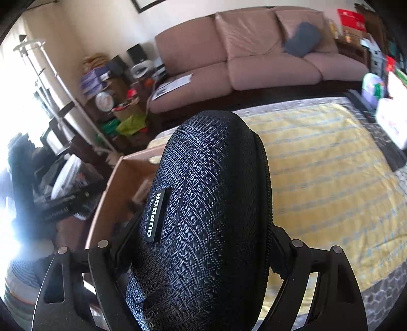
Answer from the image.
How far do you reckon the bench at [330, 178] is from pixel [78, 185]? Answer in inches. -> 17.9 in
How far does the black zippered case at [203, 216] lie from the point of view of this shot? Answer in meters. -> 0.062 m
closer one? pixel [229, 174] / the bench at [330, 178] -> pixel [229, 174]
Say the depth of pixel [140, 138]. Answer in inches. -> 52.8 in
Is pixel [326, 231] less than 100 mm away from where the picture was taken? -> no
